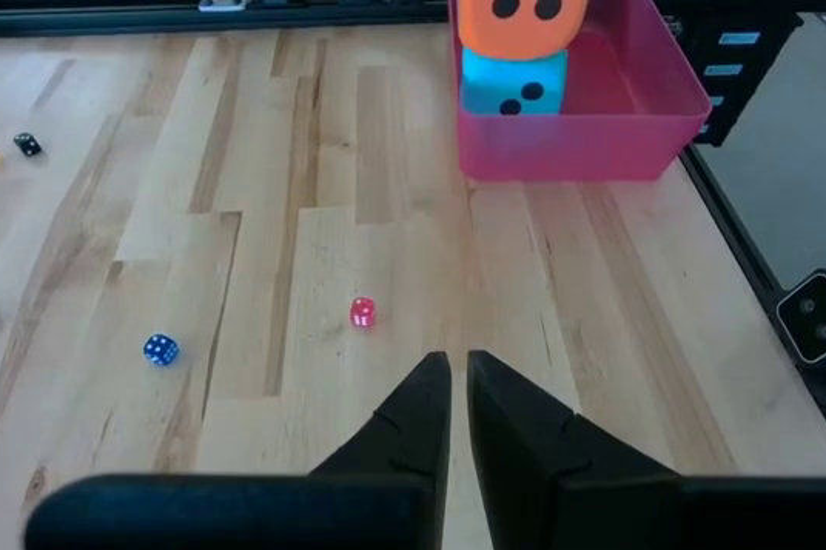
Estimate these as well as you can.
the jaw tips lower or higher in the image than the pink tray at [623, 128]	Lower.
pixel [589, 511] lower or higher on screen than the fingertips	Lower.
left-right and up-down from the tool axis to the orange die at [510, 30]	5.4 cm to the right and 10.1 cm up.
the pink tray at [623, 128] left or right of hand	Right.
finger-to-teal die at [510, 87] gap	32.4 cm.
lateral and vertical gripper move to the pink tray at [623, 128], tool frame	14.0 cm to the right and 3.7 cm up.
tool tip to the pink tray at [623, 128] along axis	27.9 cm.
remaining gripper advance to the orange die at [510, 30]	27.7 cm.
